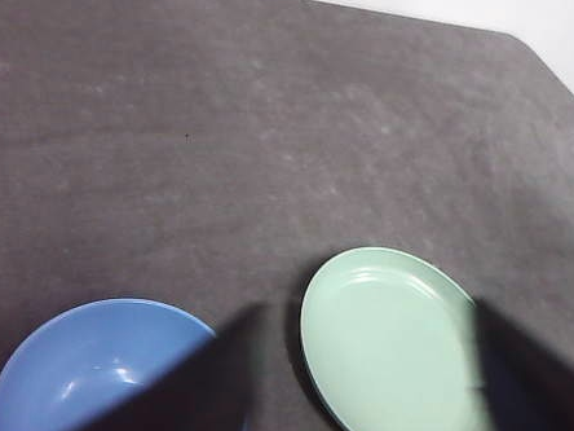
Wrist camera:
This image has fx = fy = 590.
What horizontal-and-vertical displacement aligns the gripper with the deep ridged blue bowl at (96, 382) in mm? Number only. Use signs: + is right and down.
[-175, 183]

What is the projected distance from the fingertips to the deep ridged blue bowl at (96, 382) along the approach direction in mm? Number only.
199

